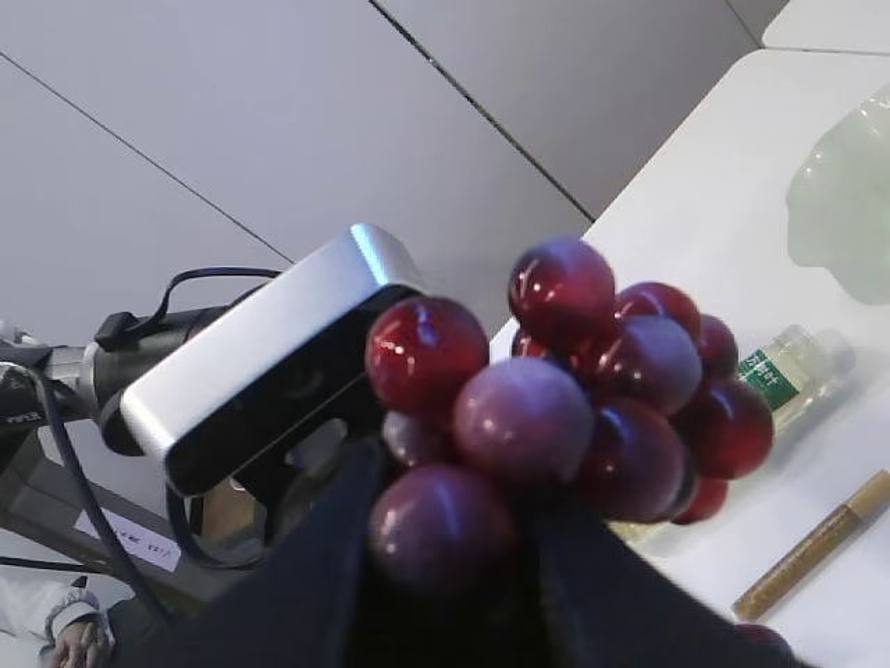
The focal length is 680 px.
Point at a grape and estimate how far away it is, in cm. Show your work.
Location: (523, 416)
Endpoints: (495, 477), (554, 366)
Span in pixels = sqrt((554 - 495)**2 + (477 - 366)**2) = 126 px
Actual span ~ 1.8 cm
Distance from the camera = focal length * actual span / span in pixels = 680 * 1.8 / 126 = 9.7 cm
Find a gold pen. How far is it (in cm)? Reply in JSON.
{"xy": [867, 504], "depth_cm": 42.1}
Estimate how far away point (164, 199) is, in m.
1.144
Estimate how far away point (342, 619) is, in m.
0.070
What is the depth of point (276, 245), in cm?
122.3
